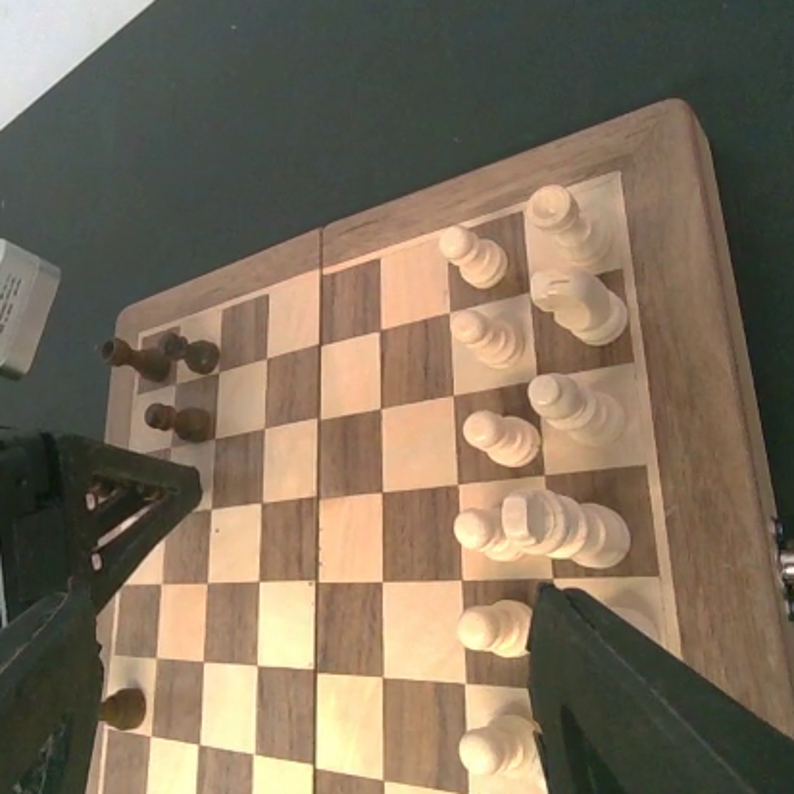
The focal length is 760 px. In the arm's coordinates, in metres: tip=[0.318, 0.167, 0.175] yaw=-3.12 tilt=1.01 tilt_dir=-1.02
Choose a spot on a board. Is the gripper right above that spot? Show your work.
Board: at (293, 654)
Where the gripper would land: (653, 644)
Gap right in the image ≈ -0.125 m
Gap up in the image ≈ -0.002 m
Image right, in the arm's axes = (cos(yaw), sin(yaw)) = (cos(-3.12), sin(-3.12)) = (-1.000, -0.022)
Image up, in the arm's axes = (-sin(yaw), cos(yaw)) = (0.022, -1.000)
Move = gap right × image right + gap up × image up = -0.125 × (-1.000, -0.022) + (-0.002) × (0.022, -1.000) = (0.125, 0.005) m
New position = tip + move = (0.318, 0.167) + (0.125, 0.005) = (0.443, 0.172) m
Distance to move = √(0.125² + 0.005²) = 0.125 m
Lined up (within 0.02 m)? 0.125 ≥ 0.02, so no
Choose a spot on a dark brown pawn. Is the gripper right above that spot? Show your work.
Dark brown pawn: at (191, 423)
Where the gripper would land: (653, 644)
Gap right in the image ≈ -0.177 m
Gap up in the image ≈ 0.093 m
Image right, in the arm's axes = (cos(yaw), sin(yaw)) = (cos(-3.12), sin(-3.12)) = (-1.000, -0.022)
Image up, in the arm's axes = (-sin(yaw), cos(yaw)) = (0.022, -1.000)
Move = gap right × image right + gap up × image up = -0.177 × (-1.000, -0.022) + 0.093 × (0.022, -1.000) = (0.179, -0.089) m
New position = tip + move = (0.318, 0.167) + (0.179, -0.089) = (0.497, 0.078) m
Distance to move = √(0.179² + (-0.089)²) = 0.200 m
Lined up (within 0.02 m)? 0.200 ≥ 0.02, so no
